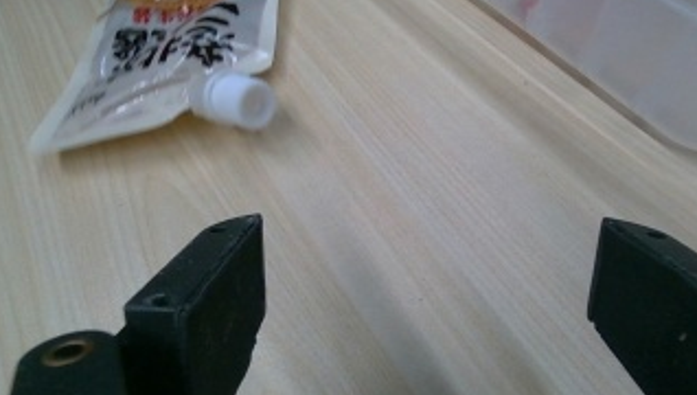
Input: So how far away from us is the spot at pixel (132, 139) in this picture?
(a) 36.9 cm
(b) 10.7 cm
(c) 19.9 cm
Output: (c)
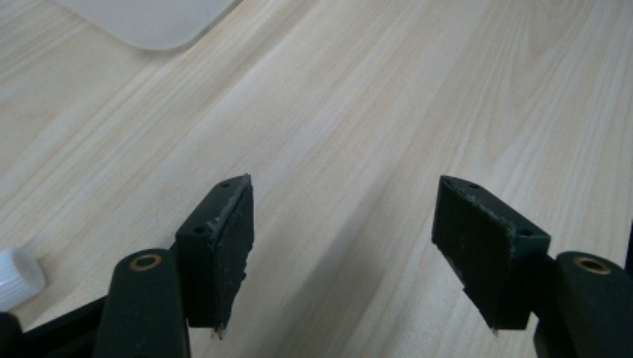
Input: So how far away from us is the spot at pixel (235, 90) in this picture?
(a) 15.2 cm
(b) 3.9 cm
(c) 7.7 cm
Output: (a)
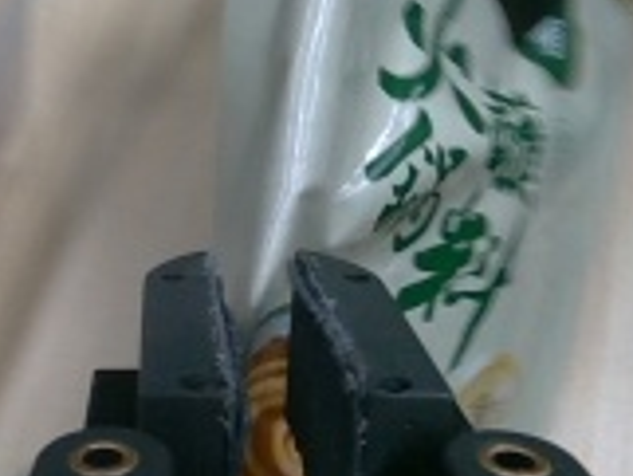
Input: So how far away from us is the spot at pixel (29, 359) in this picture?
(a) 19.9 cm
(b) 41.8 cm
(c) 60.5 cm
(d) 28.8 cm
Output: (a)
